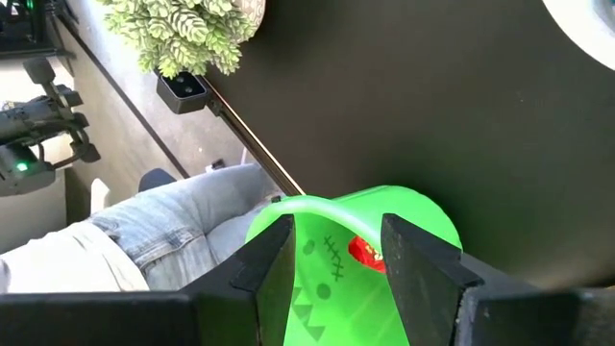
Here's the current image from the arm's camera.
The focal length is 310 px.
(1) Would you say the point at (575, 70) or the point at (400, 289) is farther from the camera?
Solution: point at (575, 70)
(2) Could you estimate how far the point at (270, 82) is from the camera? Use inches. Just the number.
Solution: 13.5
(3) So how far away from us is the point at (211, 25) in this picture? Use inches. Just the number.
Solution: 9.3
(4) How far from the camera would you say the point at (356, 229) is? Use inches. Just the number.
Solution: 6.7
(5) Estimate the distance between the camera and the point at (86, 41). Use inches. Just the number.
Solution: 85.9
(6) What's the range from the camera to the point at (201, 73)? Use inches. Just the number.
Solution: 11.4
